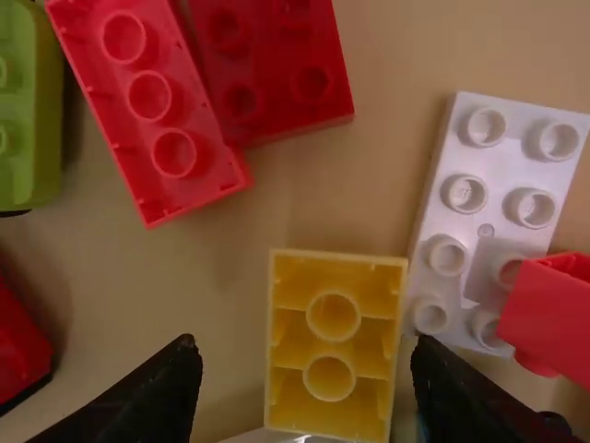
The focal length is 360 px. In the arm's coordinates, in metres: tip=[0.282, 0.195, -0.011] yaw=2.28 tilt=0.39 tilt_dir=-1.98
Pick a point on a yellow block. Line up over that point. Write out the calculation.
Yellow block: pixel (308, 341)
Going straight down, the gripper lands at: (304, 355)
Error right in the picture ≈ 0.002 m
Error up in the picture ≈ 0.007 m
Picture right, in the arm's axes = (cos(yaw), sin(yaw)) = (cos(2.28), sin(2.28)) = (-0.651, 0.759)
Picture up, in the arm's axes = (-sin(yaw), cos(yaw)) = (-0.759, -0.651)
Move = error right · picture right + error up · picture up = 0.002 · (-0.651, 0.759) + 0.007 · (-0.759, -0.651) = (-0.007, -0.003) m
New position = tip + move = (0.282, 0.195) + (-0.007, -0.003) = (0.275, 0.192) m
Distance to move = √((-0.007)² + (-0.003)²) = 0.008 m
Lined up before the move (within 0.02 m)? 0.008 < 0.02, so yes
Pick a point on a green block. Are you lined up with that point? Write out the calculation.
Green block: pixel (31, 60)
Going straight down, the gripper lands at: (304, 355)
Error right in the picture ≈ -0.068 m
Error up in the picture ≈ 0.077 m
Picture right, in the arm's axes = (cos(yaw), sin(yaw)) = (cos(2.28), sin(2.28)) = (-0.651, 0.759)
Picture up, in the arm's axes = (-sin(yaw), cos(yaw)) = (-0.759, -0.651)
Move = error right · picture right + error up · picture up = -0.068 · (-0.651, 0.759) + 0.077 · (-0.759, -0.651) = (-0.014, -0.102) m
New position = tip + move = (0.282, 0.195) + (-0.014, -0.102) = (0.268, 0.093) m
Distance to move = √((-0.014)² + (-0.102)²) = 0.103 m
Lined up (within 0.02 m)? 0.103 ≥ 0.02, so no
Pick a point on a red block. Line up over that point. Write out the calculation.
Red block: pixel (125, 48)
Going straight down, the gripper lands at: (304, 355)
Error right in the picture ≈ -0.050 m
Error up in the picture ≈ 0.082 m
Picture right, in the arm's axes = (cos(yaw), sin(yaw)) = (cos(2.28), sin(2.28)) = (-0.651, 0.759)
Picture up, in the arm's axes = (-sin(yaw), cos(yaw)) = (-0.759, -0.651)
Move = error right · picture right + error up · picture up = -0.050 · (-0.651, 0.759) + 0.082 · (-0.759, -0.651) = (-0.030, -0.091) m
New position = tip + move = (0.282, 0.195) + (-0.030, -0.091) = (0.252, 0.104) m
Distance to move = √((-0.030)² + (-0.091)²) = 0.096 m
Lined up before the move (within 0.02 m)? 0.096 ≥ 0.02, so no
